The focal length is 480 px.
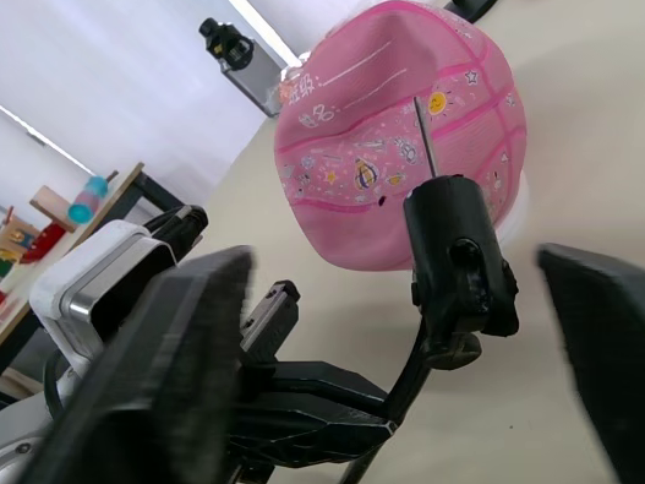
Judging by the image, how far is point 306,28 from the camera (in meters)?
0.924

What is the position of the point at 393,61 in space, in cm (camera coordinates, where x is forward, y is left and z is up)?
(28.6, -4.3, 10.9)

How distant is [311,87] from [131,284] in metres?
0.188

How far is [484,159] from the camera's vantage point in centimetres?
24.7

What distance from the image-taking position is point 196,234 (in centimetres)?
20.8

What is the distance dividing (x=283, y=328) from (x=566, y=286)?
0.503 ft

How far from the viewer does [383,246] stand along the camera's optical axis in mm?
274

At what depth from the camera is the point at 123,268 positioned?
175mm

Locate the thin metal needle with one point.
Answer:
(425, 134)

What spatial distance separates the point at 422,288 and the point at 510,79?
0.204 meters

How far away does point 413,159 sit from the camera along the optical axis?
0.289 meters

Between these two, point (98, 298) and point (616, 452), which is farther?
point (98, 298)

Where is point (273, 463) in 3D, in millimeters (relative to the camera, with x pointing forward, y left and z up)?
(174, 17, -79)

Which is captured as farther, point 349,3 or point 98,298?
point 349,3

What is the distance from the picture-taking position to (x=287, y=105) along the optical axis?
0.330 metres

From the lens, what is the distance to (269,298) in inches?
9.01

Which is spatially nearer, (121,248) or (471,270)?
(471,270)

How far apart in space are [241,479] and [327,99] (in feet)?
0.732
